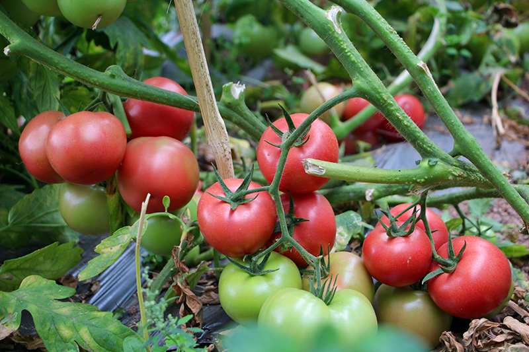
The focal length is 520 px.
**Across, is the partially ripened tomato at pixel 157,173 bigger than 13 cm?**
No.

**Okay, and how long is the green unripe tomato at pixel 411,312?**
Approx. 7.0 cm.

**The cluster of red tomatoes at pixel 111,155, length end to end?**
Approx. 16.0 cm.

**Let's figure out how wide the red tomato at pixel 471,279 is.**
Approx. 6.8 cm.

**Distance of the cluster of red tomatoes at pixel 111,155 relative to the green unripe tomato at pixel 411,312?**
Approx. 29.8 cm.

**What's the depth of the green unripe tomato at pixel 411,312 in this frame?**
Approx. 44.9 cm.

